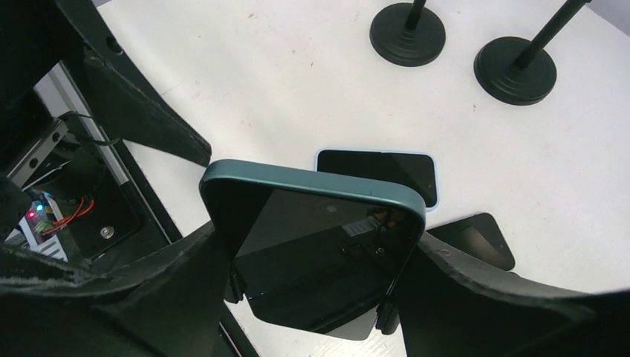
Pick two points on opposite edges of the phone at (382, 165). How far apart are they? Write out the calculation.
Real size ≈ 13.7 cm
Edges: (333, 148), (437, 185)
Size in the image = √((437 - 333)² + (185 - 148)²) = 110 px
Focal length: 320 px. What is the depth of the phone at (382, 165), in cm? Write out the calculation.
Distance = focal length · real size / size in the image = 320 · 13.7 / 110 = 39.9 cm
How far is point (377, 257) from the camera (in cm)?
11.6
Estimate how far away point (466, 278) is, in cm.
7.6
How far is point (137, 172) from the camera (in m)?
0.405
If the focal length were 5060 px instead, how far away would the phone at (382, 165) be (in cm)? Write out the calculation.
Distance = focal length · real size / size in the image = 5060 · 13.7 / 110 = 630.2 cm
